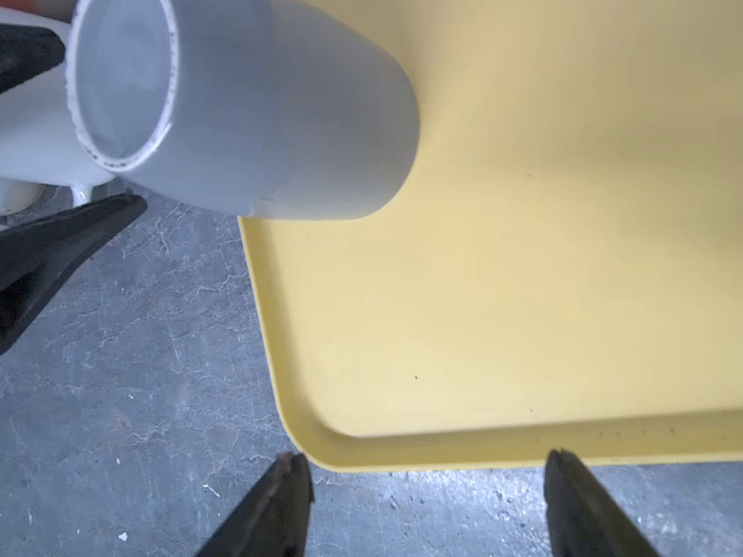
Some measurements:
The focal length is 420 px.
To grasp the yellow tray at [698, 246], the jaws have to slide right.
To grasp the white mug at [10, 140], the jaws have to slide left.
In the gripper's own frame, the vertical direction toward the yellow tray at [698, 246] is up.
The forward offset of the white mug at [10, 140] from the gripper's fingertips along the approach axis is 15.8 centimetres.
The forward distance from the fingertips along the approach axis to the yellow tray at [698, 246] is 6.2 centimetres.
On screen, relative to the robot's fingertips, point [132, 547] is lower.
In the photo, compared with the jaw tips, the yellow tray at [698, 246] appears higher.
